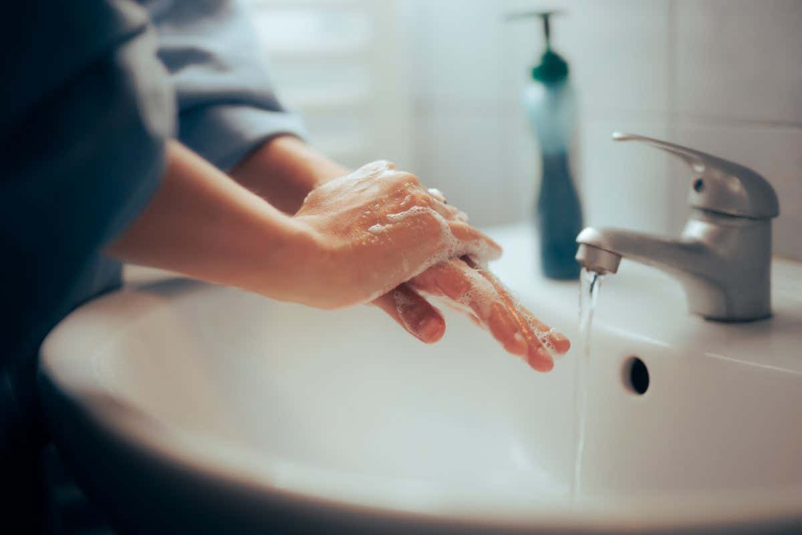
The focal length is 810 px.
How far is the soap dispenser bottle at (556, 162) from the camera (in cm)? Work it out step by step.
Opposite edges: (534, 11), (571, 280)
True span ~ 24.5 cm
Span in pixels = sqrt((571 - 534)**2 + (280 - 11)**2) = 272 px
Depth = focal length * true span / span in pixels = 810 * 24.5 / 272 = 73.0 cm
